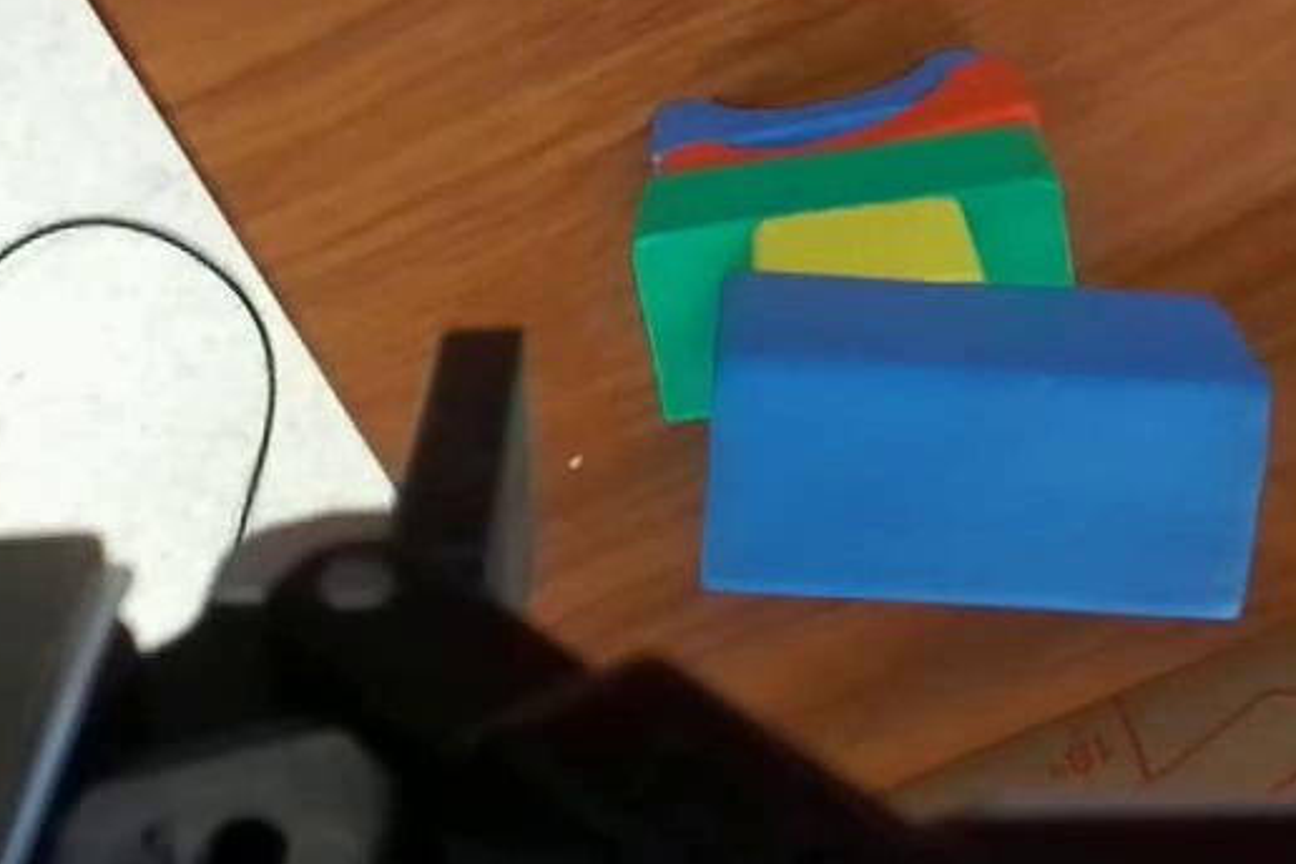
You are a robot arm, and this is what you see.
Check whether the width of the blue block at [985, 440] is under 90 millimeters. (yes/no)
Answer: yes
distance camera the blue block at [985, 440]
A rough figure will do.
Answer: The z-distance from the camera to the blue block at [985, 440] is 200 millimeters.
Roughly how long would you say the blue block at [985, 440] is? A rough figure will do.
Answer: In real life, the blue block at [985, 440] is about 59 millimeters long.
